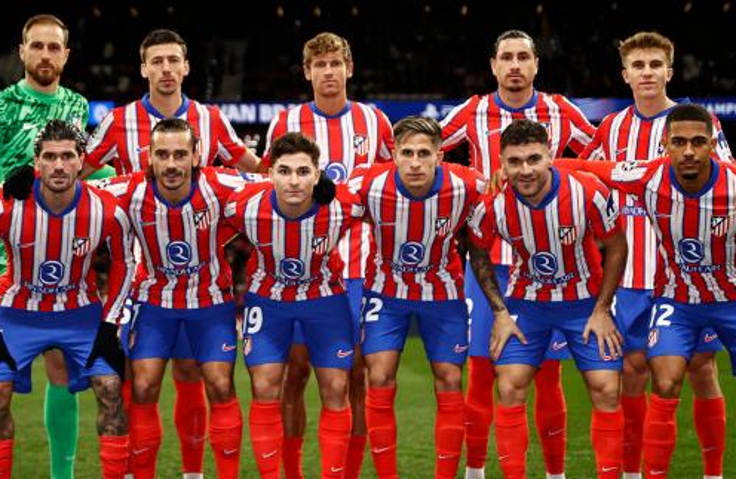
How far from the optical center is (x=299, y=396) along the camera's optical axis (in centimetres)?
550

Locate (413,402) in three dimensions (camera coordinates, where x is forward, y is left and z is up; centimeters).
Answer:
(1032, -42, -150)

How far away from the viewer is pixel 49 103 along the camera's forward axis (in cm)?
577

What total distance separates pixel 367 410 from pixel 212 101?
52.4 ft

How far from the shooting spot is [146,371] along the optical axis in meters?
5.11

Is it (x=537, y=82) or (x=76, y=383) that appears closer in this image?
(x=76, y=383)

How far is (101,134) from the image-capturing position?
5755 mm

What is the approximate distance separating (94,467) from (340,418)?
2316 mm

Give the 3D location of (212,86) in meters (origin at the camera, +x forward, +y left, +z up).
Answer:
(23.06, 3.17, 3.12)

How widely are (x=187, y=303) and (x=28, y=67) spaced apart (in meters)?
1.58

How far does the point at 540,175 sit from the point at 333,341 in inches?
47.1

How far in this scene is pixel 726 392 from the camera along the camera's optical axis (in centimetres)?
1069

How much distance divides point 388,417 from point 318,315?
22.0 inches

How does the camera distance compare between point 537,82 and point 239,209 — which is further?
point 537,82

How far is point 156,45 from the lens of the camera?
225 inches

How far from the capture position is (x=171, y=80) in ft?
18.8

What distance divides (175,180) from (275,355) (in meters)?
0.91

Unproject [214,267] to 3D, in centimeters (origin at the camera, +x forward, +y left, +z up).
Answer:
(523, 71, -13)

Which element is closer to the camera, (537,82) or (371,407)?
(371,407)

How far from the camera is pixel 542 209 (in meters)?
5.04

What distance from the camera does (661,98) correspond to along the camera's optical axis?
575 cm
